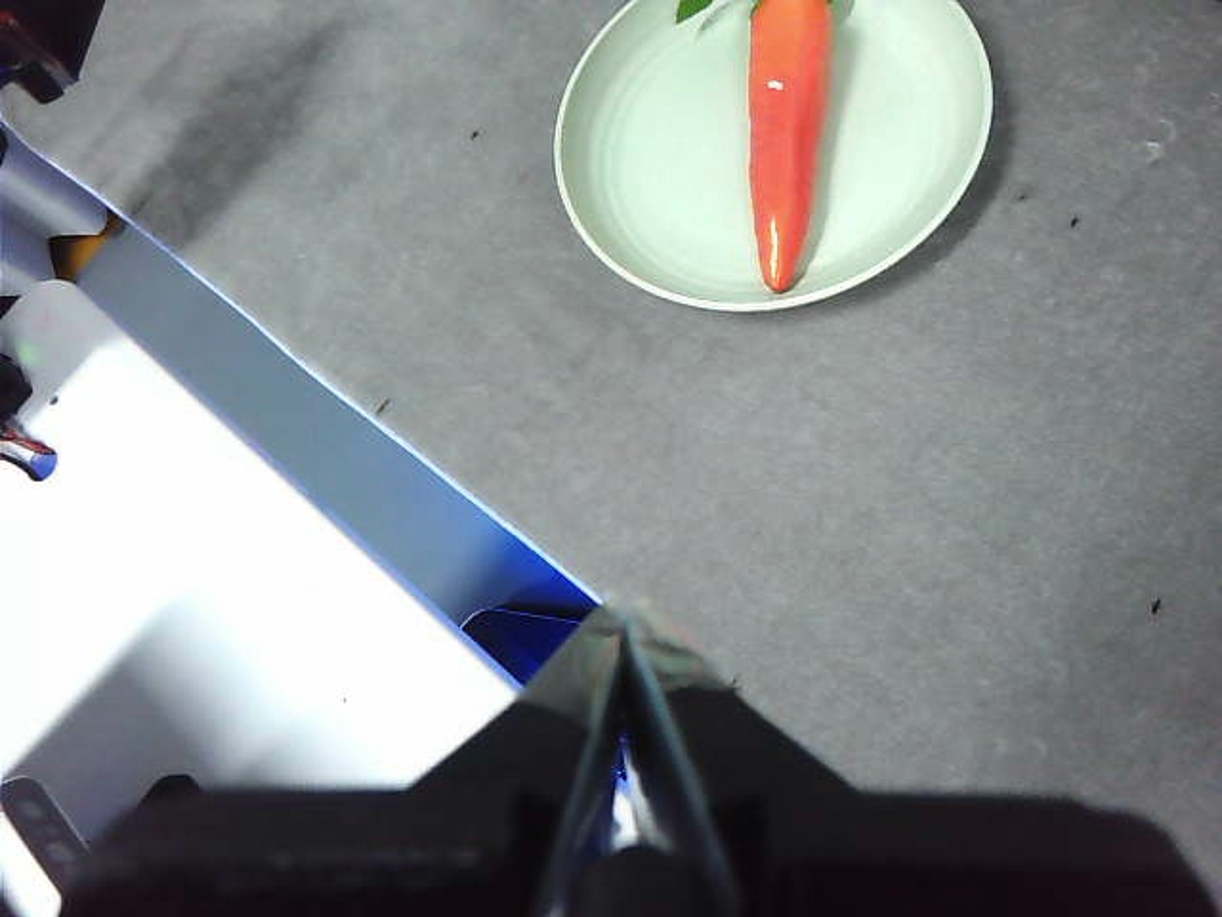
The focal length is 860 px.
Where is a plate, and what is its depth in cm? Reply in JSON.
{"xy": [650, 134], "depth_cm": 43.1}
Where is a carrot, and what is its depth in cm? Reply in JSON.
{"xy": [787, 130], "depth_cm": 38.1}
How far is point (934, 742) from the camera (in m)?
0.33
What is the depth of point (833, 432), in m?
0.37
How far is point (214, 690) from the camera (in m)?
0.40
